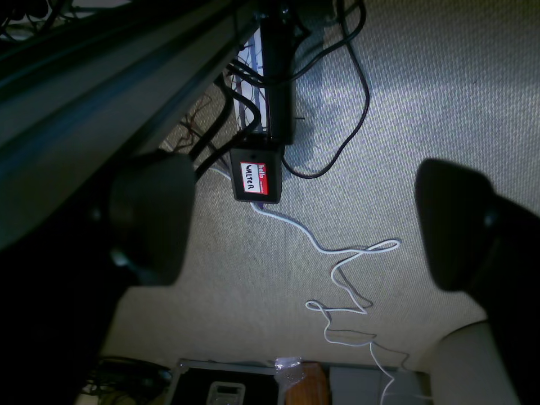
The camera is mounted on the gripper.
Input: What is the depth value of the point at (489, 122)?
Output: Roughly 48.3 centimeters from the viewpoint.
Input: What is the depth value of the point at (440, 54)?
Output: Roughly 43.5 centimeters from the viewpoint.
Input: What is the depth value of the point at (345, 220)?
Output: Roughly 66.6 centimeters from the viewpoint.
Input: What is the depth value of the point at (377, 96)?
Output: Roughly 49.0 centimeters from the viewpoint.
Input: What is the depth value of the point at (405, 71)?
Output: Roughly 45.8 centimeters from the viewpoint.
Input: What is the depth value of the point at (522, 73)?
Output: Roughly 42.9 centimeters from the viewpoint.
